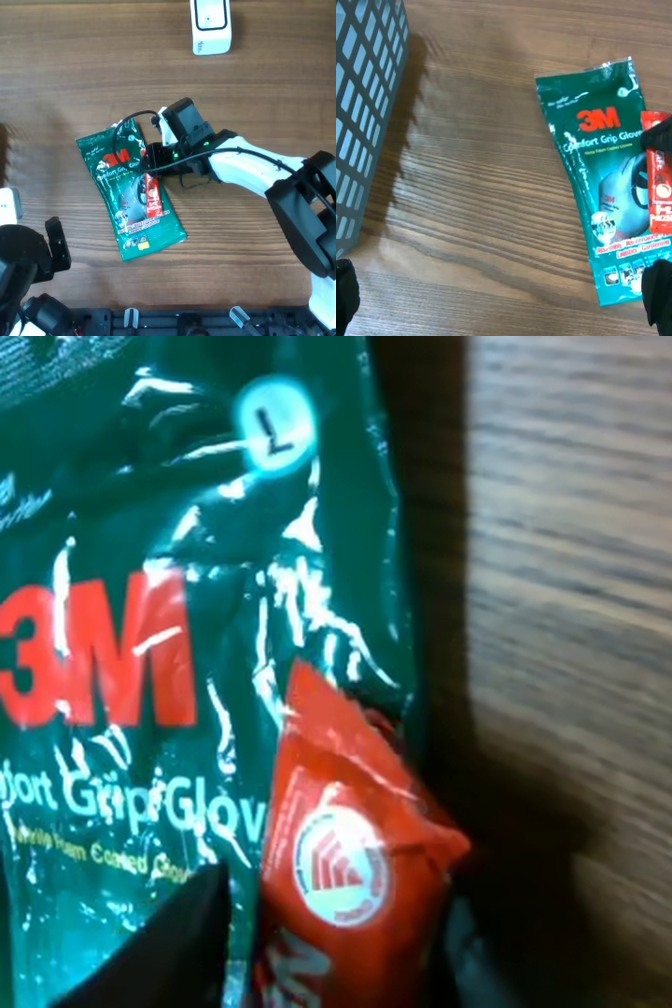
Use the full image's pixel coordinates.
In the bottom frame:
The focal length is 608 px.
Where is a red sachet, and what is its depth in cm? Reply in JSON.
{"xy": [346, 831], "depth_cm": 7.8}
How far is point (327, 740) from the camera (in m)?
0.083
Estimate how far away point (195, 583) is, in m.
0.106
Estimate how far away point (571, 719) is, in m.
0.084
